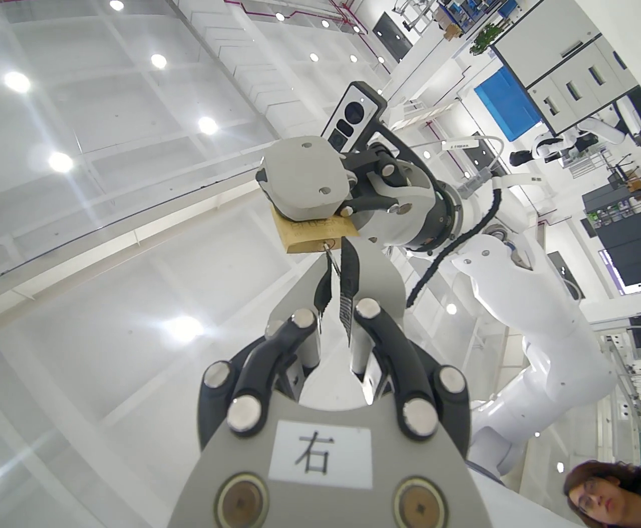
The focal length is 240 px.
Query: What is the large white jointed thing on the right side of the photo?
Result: A robot arm
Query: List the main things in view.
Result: Two grippers, white robot arm, yellowish object, black cable, ceiling lights, cabinets, blue panel, green plant, person's face
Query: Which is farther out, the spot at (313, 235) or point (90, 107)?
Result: point (90, 107)
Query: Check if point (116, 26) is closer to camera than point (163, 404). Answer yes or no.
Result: no
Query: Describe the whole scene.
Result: The view looks up from a robot gripper toward a second gripper on a white robot arm, with a yellowish object between them. A white ceiling with bright round lights fills much of the background. Cabinets, a blue panel and other equipment appear at the upper right, and a person's face is at the bottom right corner.
